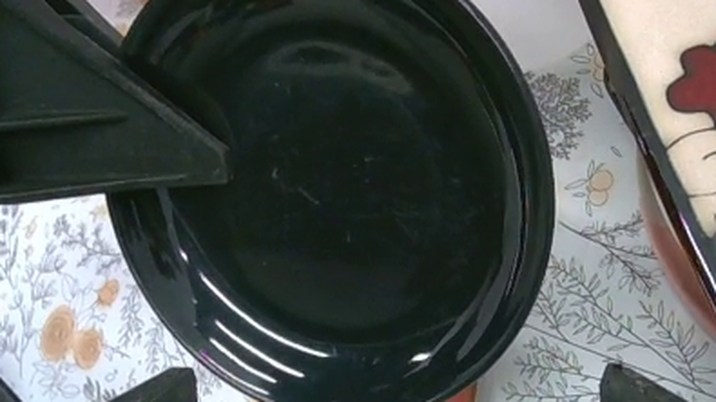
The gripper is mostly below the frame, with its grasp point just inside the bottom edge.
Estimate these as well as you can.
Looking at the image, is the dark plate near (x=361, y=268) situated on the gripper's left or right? left
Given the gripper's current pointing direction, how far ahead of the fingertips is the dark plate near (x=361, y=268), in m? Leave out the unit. 0.075
